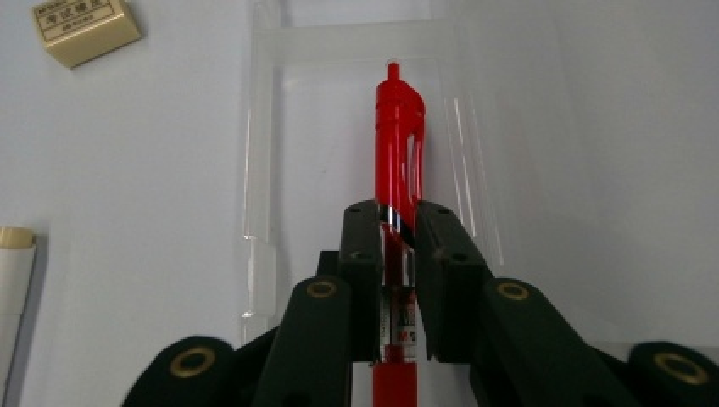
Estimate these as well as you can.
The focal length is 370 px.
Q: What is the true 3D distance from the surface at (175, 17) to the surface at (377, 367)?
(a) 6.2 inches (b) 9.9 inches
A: a
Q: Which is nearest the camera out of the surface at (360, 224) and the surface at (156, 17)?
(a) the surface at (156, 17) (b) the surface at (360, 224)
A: b
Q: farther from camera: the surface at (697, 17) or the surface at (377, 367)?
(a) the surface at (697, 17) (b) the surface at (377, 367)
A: a
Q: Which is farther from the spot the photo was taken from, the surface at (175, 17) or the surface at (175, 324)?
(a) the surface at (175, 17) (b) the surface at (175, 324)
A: a
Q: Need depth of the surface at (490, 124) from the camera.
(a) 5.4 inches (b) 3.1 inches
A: a
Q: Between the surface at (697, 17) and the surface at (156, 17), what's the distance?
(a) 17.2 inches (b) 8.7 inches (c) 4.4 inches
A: b
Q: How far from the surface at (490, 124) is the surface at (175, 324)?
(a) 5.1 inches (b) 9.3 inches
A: a
